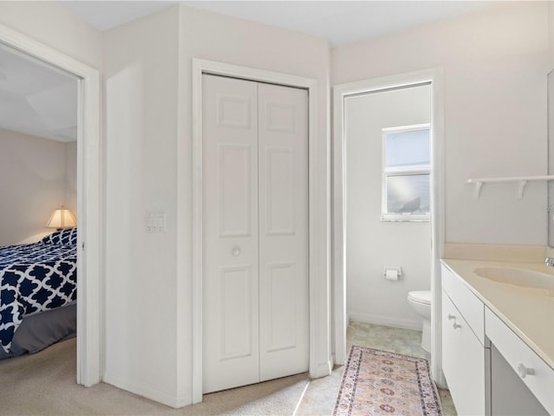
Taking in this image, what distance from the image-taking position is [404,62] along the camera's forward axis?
89.8 inches

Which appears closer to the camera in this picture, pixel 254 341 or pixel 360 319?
pixel 254 341

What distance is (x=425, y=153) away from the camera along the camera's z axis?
307 cm

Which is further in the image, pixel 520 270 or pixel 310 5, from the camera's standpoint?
pixel 310 5

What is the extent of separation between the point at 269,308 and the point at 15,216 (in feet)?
14.6

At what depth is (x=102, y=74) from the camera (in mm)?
2140

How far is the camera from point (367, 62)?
93.8 inches

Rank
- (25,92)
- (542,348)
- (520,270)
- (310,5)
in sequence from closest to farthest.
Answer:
1. (542,348)
2. (520,270)
3. (310,5)
4. (25,92)

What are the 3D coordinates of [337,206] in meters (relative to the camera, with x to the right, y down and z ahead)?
(0.46, -0.01, 2.42)

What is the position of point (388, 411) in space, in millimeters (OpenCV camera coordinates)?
(636, 1162, 1842)

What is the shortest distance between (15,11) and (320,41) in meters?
1.84

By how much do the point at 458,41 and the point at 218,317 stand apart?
2.39 meters

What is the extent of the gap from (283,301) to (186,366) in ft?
2.40

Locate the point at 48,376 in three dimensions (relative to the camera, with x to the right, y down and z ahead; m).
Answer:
(-1.59, 1.17, 2.15)

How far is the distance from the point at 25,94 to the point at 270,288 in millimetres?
3212

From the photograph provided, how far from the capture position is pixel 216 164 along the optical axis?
2025 millimetres

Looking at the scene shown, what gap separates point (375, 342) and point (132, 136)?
2.54 meters

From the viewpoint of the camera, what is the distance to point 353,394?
202 cm

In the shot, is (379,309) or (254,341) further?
(379,309)

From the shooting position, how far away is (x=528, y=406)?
46.7 inches

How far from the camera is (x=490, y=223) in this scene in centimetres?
206

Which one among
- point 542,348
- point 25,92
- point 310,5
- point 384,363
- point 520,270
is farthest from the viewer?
point 25,92

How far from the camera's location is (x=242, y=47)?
2.08 meters
